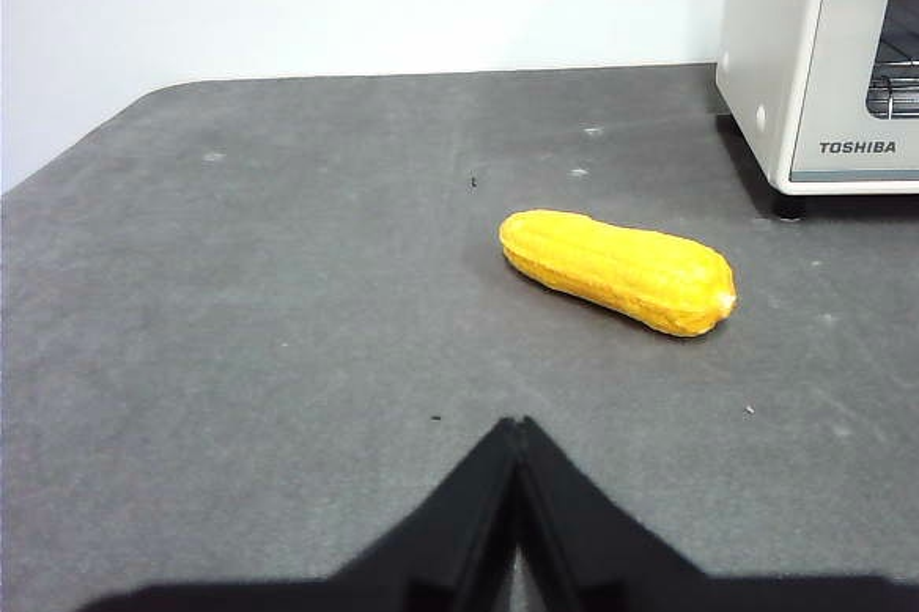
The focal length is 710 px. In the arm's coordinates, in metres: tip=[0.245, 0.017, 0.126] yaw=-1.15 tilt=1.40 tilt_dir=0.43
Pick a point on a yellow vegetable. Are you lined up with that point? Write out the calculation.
Yellow vegetable: pixel (617, 269)
Spot straight below the gripper: below the picture
Gap right in the picture ≈ 0.046 m
Gap up in the picture ≈ 0.211 m
Picture right, in the arm's axes = (cos(yaw), sin(yaw)) = (cos(-1.15), sin(-1.15)) = (0.408, -0.913)
Picture up, in the arm's axes = (-sin(yaw), cos(yaw)) = (0.913, 0.408)
Move = gap right * picture right + gap up * picture up = 0.046 * (0.408, -0.913) + 0.211 * (0.913, 0.408) = (0.211, 0.044) m
Goal = tip + move = (0.245, 0.017) + (0.211, 0.044) = (0.456, 0.061) m
Distance to move = sqrt(0.211^2 + 0.044^2) = 0.216 m
Lined up (within 0.02 m)? 0.216 >= 0.02, so no
